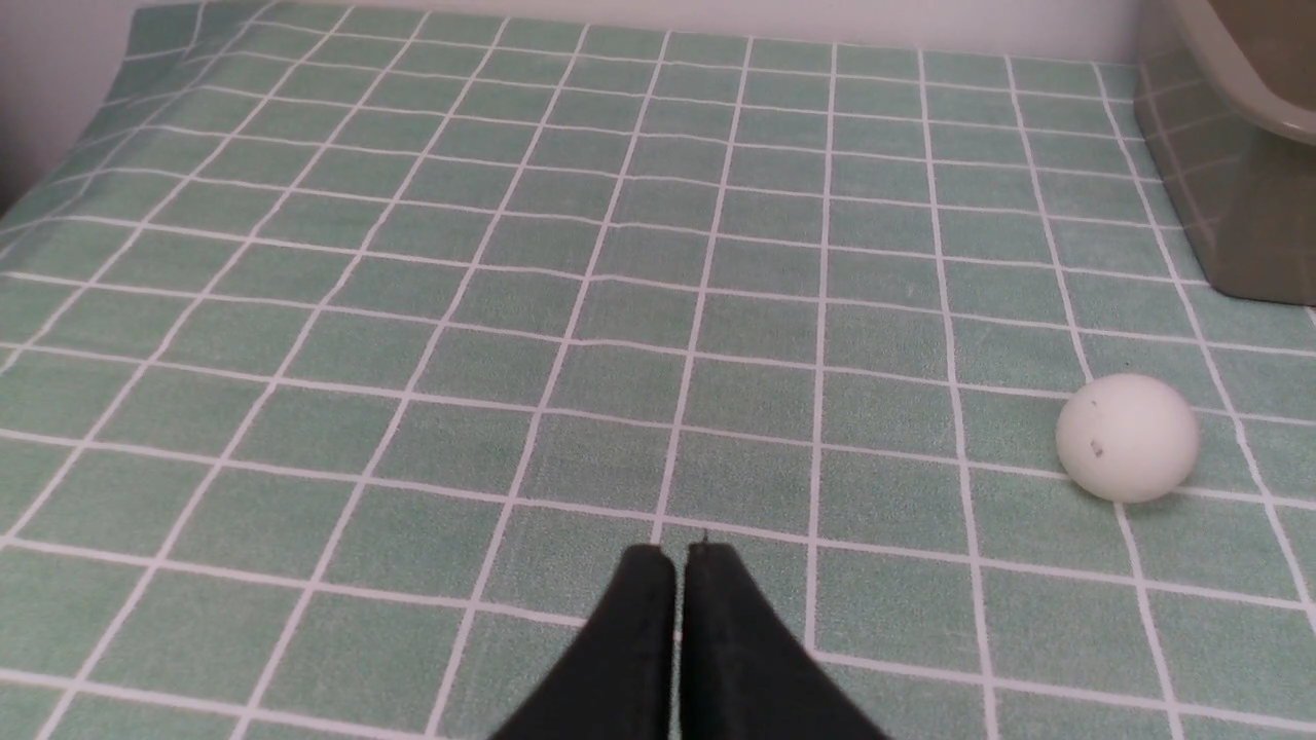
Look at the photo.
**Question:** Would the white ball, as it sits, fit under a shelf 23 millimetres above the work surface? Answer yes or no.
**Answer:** no

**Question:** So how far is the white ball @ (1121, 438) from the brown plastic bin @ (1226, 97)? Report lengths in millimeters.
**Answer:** 125 millimetres

